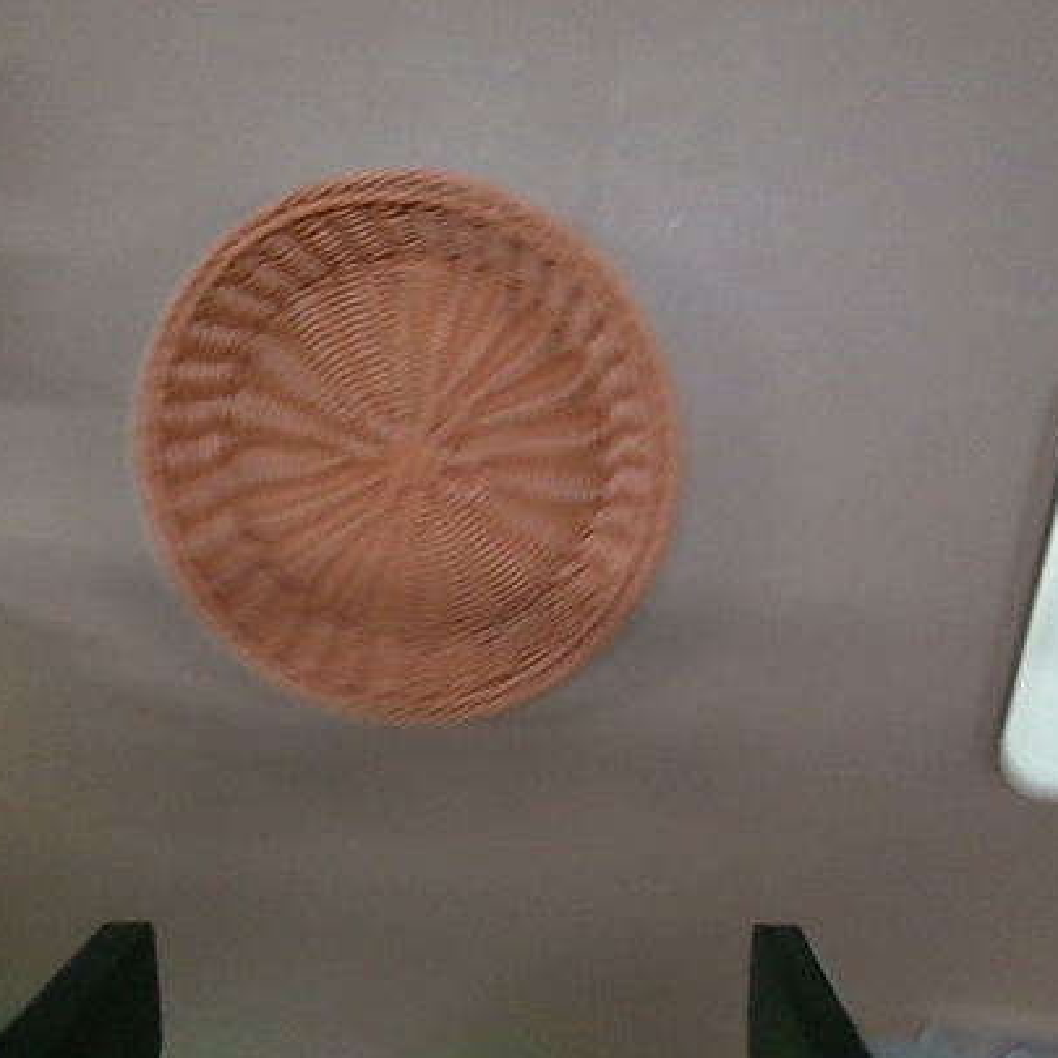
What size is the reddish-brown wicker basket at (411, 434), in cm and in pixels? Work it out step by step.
Real size ~ 29.1 cm
Edge pixels: (266, 209), (551, 684)
Apparent size = sqrt((551 - 266)**2 + (684 - 209)**2) = 554 px
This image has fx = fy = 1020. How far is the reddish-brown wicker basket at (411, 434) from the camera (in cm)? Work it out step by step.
Depth = focal length * real size / apparent size = 1020 * 29.1 / 554 = 53.6 cm
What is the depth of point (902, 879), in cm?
65.2
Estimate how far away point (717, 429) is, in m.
0.59
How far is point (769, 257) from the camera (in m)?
0.56
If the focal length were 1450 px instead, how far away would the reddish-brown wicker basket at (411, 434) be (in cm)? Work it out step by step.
Depth = focal length * real size / apparent size = 1450 * 29.1 / 554 = 76.2 cm
